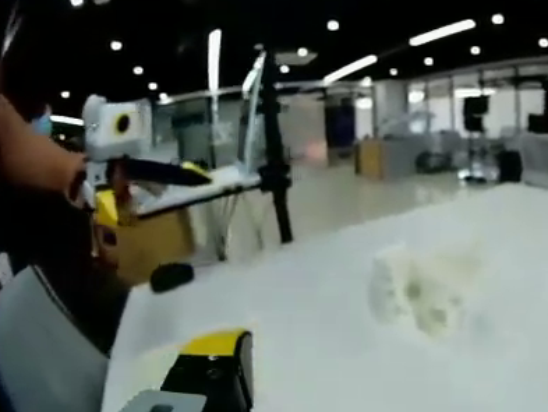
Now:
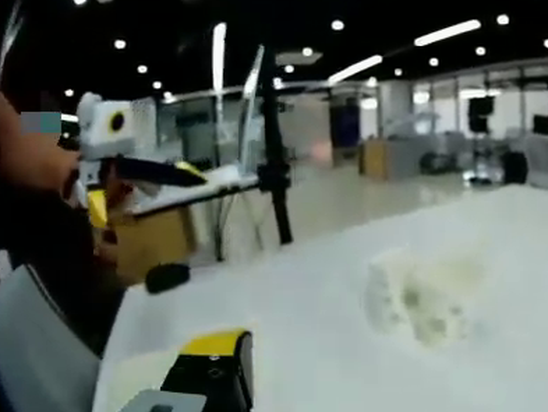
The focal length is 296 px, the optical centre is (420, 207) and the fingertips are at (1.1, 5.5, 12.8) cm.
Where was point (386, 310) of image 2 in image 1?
[390, 302]
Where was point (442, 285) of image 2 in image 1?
[442, 276]
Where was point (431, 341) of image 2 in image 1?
[432, 331]
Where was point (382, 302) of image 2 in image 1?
[386, 295]
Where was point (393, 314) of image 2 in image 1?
[396, 306]
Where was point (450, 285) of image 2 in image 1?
[450, 277]
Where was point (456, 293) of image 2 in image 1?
[456, 284]
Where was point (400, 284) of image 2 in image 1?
[404, 277]
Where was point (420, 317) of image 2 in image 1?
[421, 308]
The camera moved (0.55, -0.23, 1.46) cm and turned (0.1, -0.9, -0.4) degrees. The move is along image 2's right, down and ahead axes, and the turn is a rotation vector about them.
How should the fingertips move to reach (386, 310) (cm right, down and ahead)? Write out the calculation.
Same point in image 1: (390, 302)
Lens distortion: small
With the camera's turn undone = (390, 302) rotated by (-0.1, 0.9, 0.4) degrees = (394, 302)
Shift in x = 394 - 386 = 8 px, too small to triangulate
Depth ≈ 30.5 cm
Right of the camera ≈ -3.6 cm
Down from the camera ≈ 11.2 cm
From the fingertips = (right, down, depth) - fingertips = (-3.6, 11.2, 30.5) - (1.1, 5.5, 12.8) = (-4.7, 5.7, 17.7) cm
Between the fingers? no
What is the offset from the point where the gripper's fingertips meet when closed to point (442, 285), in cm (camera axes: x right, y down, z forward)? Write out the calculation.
Same point in image 1: (442, 276)
Lens distortion: small
With the camera's turn undone = (442, 276) rotated by (-0.1, 0.9, 0.4) degrees = (446, 277)
Shift in y = 277 - 285 = -8 px, too small to triangulate
Depth ≈ 27.1 cm
Right of the camera ≈ 2.1 cm
Down from the camera ≈ 7.4 cm
From the fingertips = (right, down, depth) - fingertips = (2.1, 7.4, 27.1) - (1.1, 5.5, 12.8) = (1.0, 1.9, 14.3) cm
Between the fingers? no
